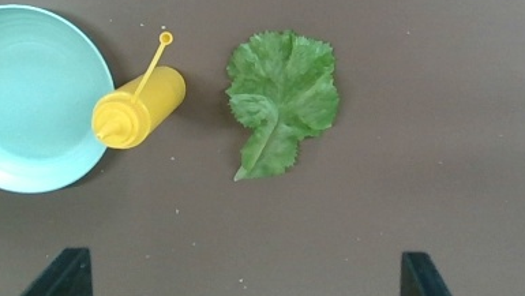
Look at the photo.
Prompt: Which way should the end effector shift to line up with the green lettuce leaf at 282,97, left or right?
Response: Right

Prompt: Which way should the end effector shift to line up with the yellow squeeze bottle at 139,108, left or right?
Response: Left

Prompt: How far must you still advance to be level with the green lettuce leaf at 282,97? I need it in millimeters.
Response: Approx. 385 mm

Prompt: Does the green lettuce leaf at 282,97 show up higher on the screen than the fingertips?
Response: Yes

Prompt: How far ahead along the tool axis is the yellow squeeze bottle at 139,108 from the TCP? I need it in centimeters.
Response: Approx. 25.7 cm

